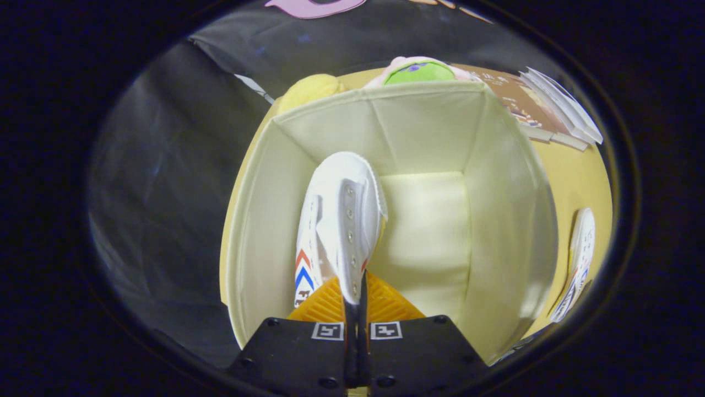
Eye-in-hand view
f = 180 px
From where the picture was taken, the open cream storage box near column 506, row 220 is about 10.1 cm away.
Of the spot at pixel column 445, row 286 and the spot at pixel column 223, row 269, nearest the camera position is the spot at pixel column 445, row 286.
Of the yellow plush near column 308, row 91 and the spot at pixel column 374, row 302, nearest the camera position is the spot at pixel column 374, row 302.
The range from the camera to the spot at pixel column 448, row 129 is 13.3 cm.
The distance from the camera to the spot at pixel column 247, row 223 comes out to 12.0 cm.
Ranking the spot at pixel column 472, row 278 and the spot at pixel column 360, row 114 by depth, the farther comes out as the spot at pixel column 472, row 278.
